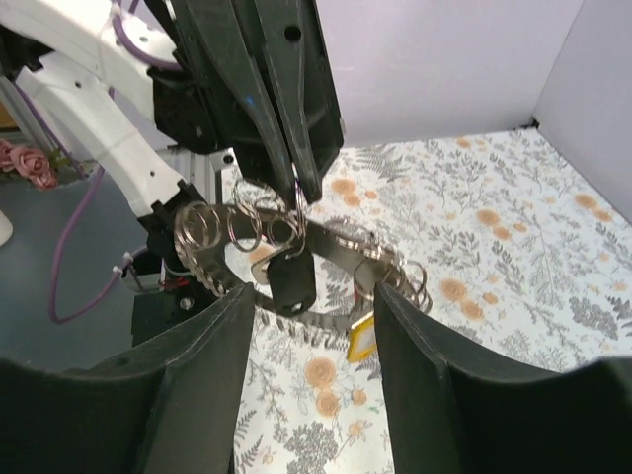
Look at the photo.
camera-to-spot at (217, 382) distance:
3.7 inches
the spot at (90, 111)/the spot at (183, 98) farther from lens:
the spot at (90, 111)
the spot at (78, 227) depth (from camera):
26.2 inches
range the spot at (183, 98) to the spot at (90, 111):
7.5 inches
